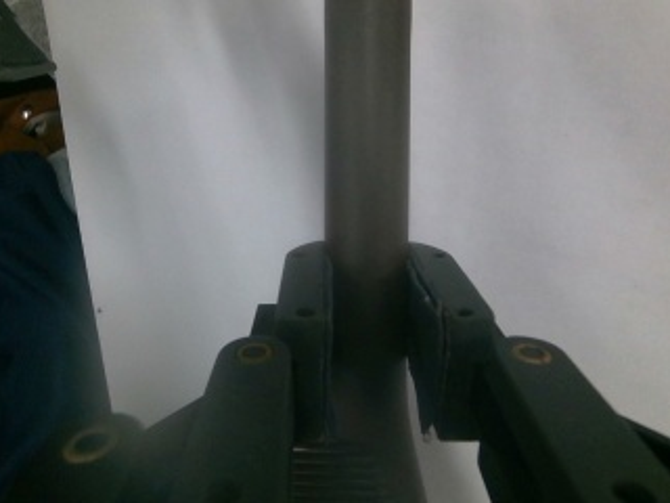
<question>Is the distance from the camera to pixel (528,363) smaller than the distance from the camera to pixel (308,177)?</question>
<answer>yes</answer>
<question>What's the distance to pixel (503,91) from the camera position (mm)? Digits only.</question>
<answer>159</answer>
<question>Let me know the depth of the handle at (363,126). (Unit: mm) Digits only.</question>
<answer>78</answer>
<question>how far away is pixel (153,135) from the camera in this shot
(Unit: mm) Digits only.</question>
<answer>180</answer>
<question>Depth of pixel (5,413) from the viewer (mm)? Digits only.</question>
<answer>230</answer>
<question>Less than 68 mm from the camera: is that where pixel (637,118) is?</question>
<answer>no</answer>
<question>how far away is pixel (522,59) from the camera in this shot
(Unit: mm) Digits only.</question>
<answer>160</answer>
